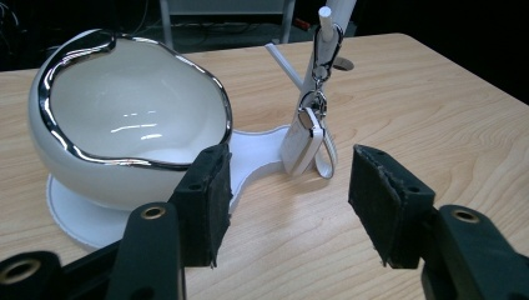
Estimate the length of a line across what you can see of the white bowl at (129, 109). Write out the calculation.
Physical size: about 13.0 cm
Opposite edges: (58, 179), (181, 56)
Apparent size = sqrt((181 - 58)^2 + (179 - 56)^2) = 174 px
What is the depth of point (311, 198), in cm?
26.6
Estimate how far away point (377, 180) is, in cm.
8.4
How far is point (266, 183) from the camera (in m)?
0.272
